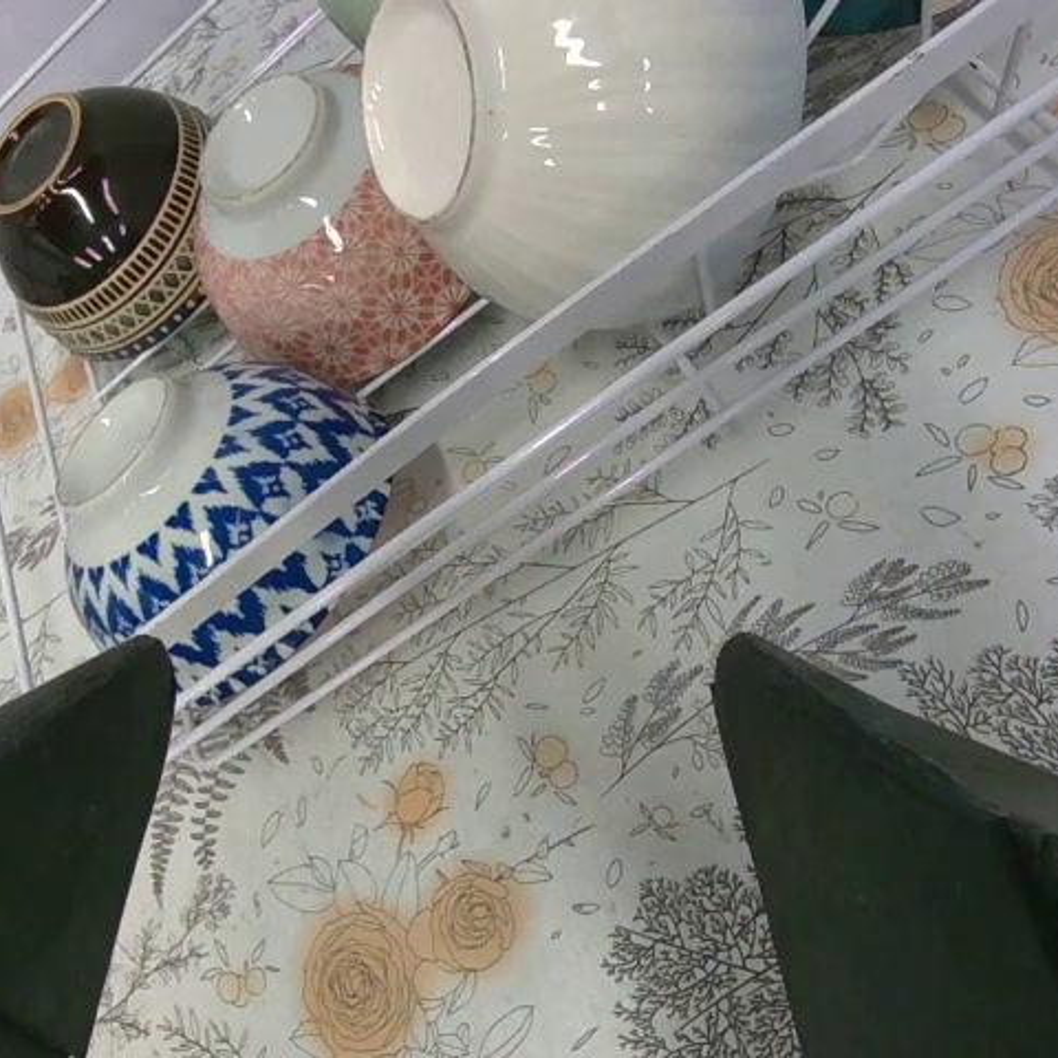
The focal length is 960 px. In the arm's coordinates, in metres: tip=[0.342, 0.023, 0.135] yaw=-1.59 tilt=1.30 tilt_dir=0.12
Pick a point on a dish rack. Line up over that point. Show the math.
Dish rack: at (1045, 142)
Going straight down, the gripper lands at: (680, 772)
Offset right in the picture ~ 0.122 m
Offset up in the picture ~ 0.164 m
Picture right, in the arm's axes = (cos(yaw), sin(yaw)) = (cos(-1.59), sin(-1.59)) = (-0.019, -1.000)
Picture up, in the arm's axes = (-sin(yaw), cos(yaw)) = (1.000, -0.019)
Move = offset right * picture right + offset up * picture up = 0.122 * (-0.019, -1.000) + 0.164 * (1.000, -0.019) = (0.162, -0.125) m
Goal = tip + move = (0.342, 0.023) + (0.162, -0.125) = (0.504, -0.102) m
Length of the move = sqrt(0.162**2 + (-0.125)**2) = 0.205 m
Lined up before moving (within 0.02 m)? 0.205 >= 0.02, so no
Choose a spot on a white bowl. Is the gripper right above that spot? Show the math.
White bowl: at (571, 115)
Going straight down, the gripper lands at: (680, 772)
Offset right in the picture ~ 0.022 m, after correcting for the viewing angle (in raw pixels, the point is left of the landing spot)
Offset up in the picture ~ 0.118 m
Picture right, in the arm's axes = (cos(yaw), sin(yaw)) = (cos(-1.59), sin(-1.59)) = (-0.019, -1.000)
Picture up, in the arm's axes = (-sin(yaw), cos(yaw)) = (1.000, -0.019)
Move = offset right * picture right + offset up * picture up = 0.022 * (-0.019, -1.000) + 0.118 * (1.000, -0.019) = (0.118, -0.024) m
Goal = tip + move = (0.342, 0.023) + (0.118, -0.024) = (0.460, -0.001) m
Length of the move = sqrt(0.118**2 + (-0.024)**2) = 0.120 m
Lined up (within 0.02 m)? 0.120 >= 0.02, so no
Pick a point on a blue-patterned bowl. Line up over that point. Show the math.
Blue-patterned bowl: at (208, 446)
Going straight down, the gripper lands at: (680, 772)
Offset right in the picture ~ -0.096 m
Offset up in the picture ~ 0.083 m
Picture right, in the arm's axes = (cos(yaw), sin(yaw)) = (cos(-1.59), sin(-1.59)) = (-0.019, -1.000)
Picture up, in the arm's axes = (-sin(yaw), cos(yaw)) = (1.000, -0.019)
Move = offset right * picture right + offset up * picture up = -0.096 * (-0.019, -1.000) + 0.083 * (1.000, -0.019) = (0.085, 0.094) m
Goal = tip + move = (0.342, 0.023) + (0.085, 0.094) = (0.427, 0.117) m
Length of the move = sqrt(0.085**2 + 0.094**2) = 0.127 m
Lined up before moving (within 0.02 m)? 0.127 >= 0.02, so no
